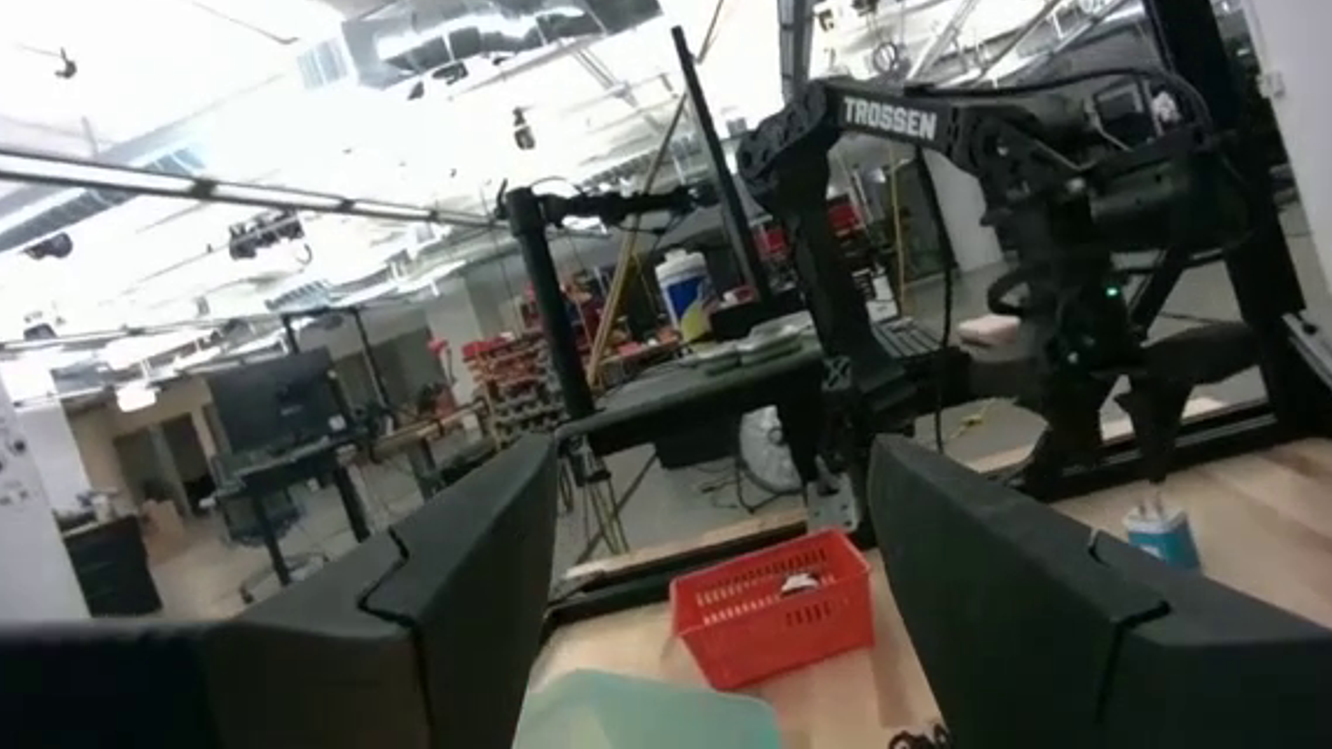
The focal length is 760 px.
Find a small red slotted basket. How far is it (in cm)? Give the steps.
Location: (752, 630)
Edge pixels: (684, 640), (866, 580)
Apparent size = sqrt((866 - 684)**2 + (640 - 580)**2) = 192 px
Physical size ~ 14.0 cm
Depth = focal length * physical size / apparent size = 760 * 14.0 / 192 = 55.4 cm
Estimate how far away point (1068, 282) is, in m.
0.505
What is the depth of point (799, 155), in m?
0.703
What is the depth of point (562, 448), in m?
1.229
